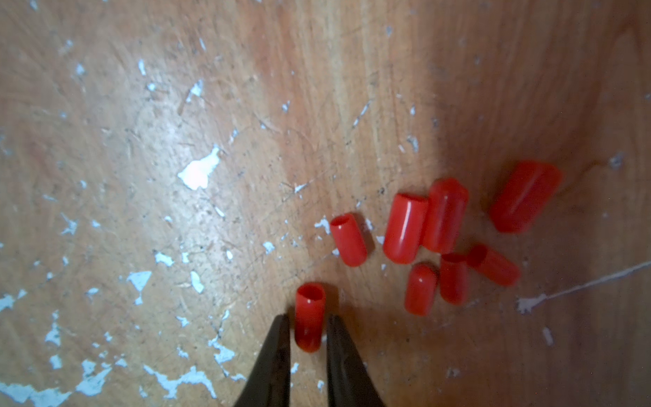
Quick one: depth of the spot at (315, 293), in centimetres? 9.3
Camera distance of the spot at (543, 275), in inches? 3.9
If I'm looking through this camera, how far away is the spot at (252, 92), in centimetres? 7.8
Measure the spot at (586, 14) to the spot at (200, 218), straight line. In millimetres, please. 144
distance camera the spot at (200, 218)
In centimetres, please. 8.9
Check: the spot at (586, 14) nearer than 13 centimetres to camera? yes
